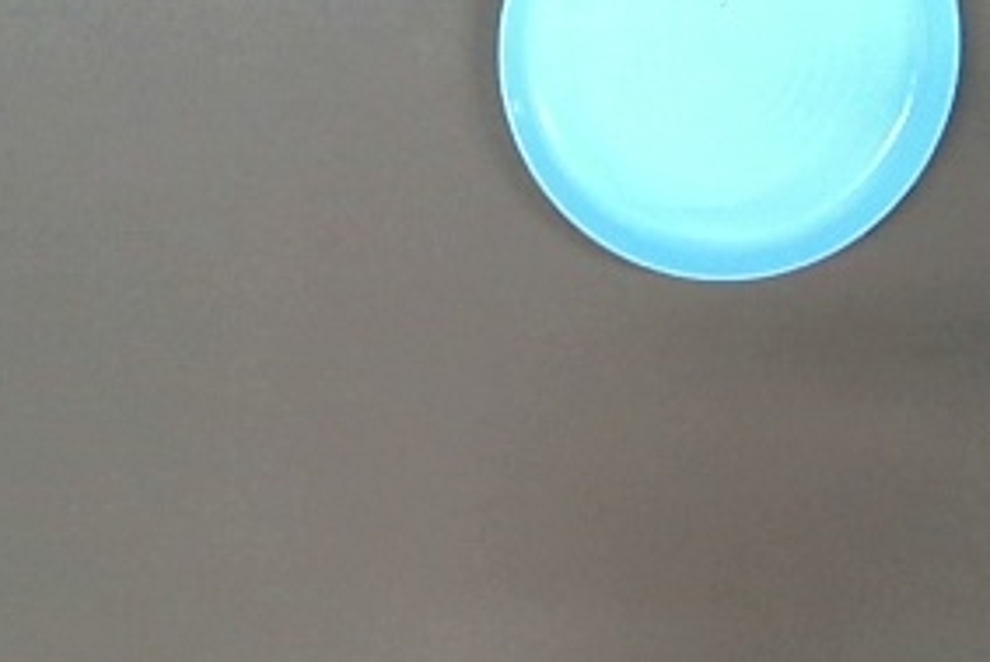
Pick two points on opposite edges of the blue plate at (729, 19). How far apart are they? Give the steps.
Actual size ≈ 18.4 cm
Edge pixels: (501, 47), (956, 47)
Size in pixels = 956 − 501 = 455 px
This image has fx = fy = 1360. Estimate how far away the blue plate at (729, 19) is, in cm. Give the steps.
Distance from the camera = focal length × actual size / size in pixels = 1360 × 18.4 / 455 = 55.0 cm
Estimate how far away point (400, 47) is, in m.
0.568
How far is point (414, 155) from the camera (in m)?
0.581
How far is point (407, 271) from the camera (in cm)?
59.5
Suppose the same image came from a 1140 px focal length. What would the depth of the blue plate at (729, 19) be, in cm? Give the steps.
Distance from the camera = focal length × actual size / size in pixels = 1140 × 18.4 / 455 = 46.1 cm
